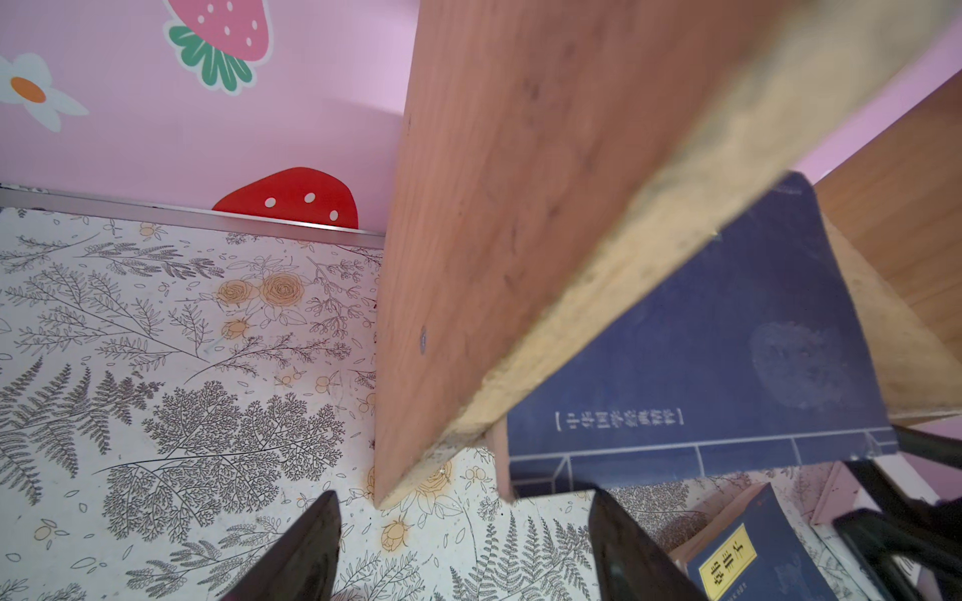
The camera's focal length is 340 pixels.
- If the robot's rightward approach in the camera view was meant to end in line with the central navy book near (726, 380), which error did it make, stopped short or overshot?
= stopped short
- If a printed copy of the photo were rotated by 180 degrees once, where would the central navy book near (726, 380) be, left or right?
= left
